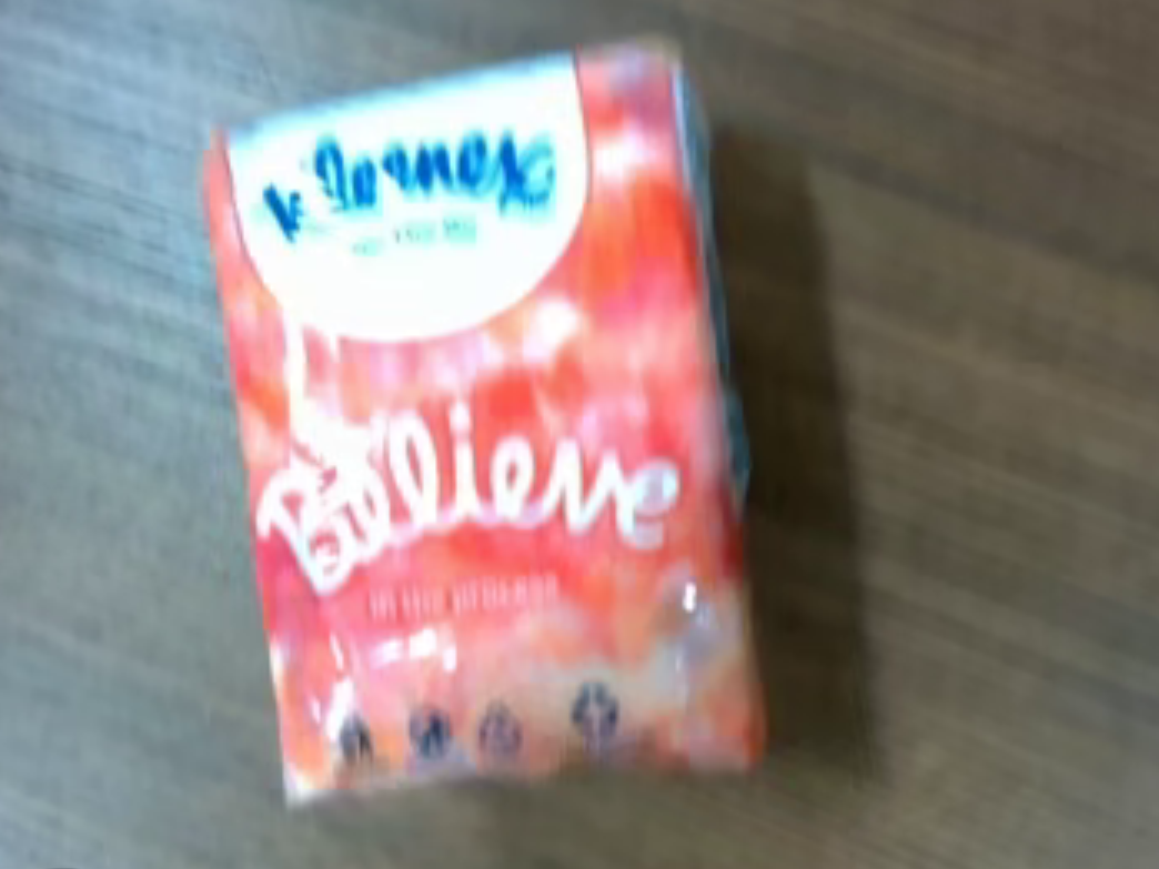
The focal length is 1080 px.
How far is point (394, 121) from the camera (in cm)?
10.7
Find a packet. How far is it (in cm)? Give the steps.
Location: (461, 218)
Opposite edges: (444, 81), (531, 775)
Apparent size = √((531 − 444)² + (775 − 81)²) = 699 px
True size ≈ 6.9 cm
Distance from the camera = focal length × true size ÷ apparent size = 1080 × 6.9 ÷ 699 = 10.7 cm
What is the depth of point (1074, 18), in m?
0.127
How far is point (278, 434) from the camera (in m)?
0.111
